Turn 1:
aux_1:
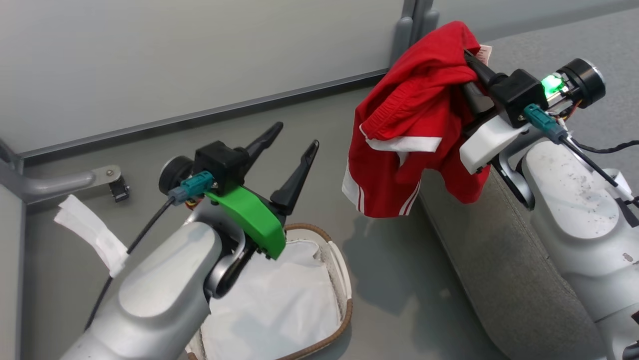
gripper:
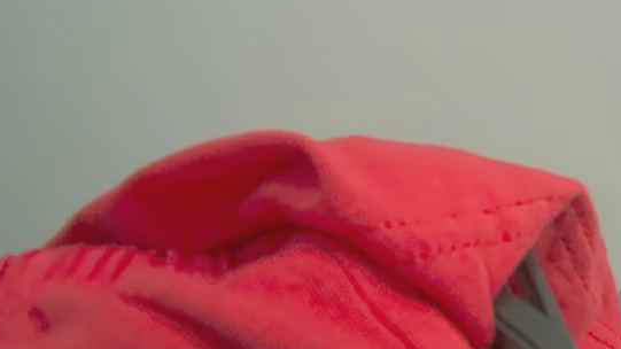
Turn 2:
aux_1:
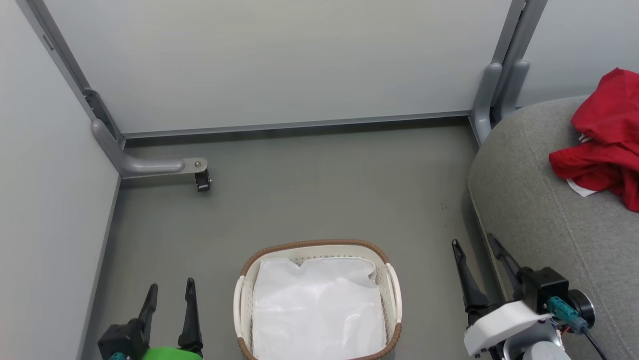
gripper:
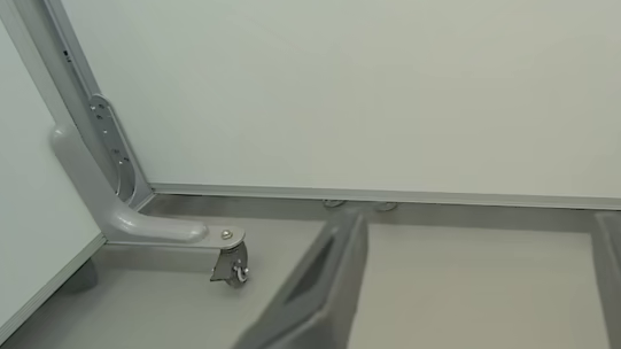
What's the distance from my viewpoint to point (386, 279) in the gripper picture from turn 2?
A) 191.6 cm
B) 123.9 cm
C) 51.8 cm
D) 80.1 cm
D
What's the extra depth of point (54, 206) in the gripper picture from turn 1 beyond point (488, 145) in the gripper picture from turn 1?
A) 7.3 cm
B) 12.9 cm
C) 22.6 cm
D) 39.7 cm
C
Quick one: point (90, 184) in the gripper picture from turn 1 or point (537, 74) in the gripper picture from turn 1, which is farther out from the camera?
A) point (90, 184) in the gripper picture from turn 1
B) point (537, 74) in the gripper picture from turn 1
A
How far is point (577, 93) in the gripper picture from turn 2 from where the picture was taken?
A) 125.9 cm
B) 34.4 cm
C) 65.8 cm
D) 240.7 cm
C
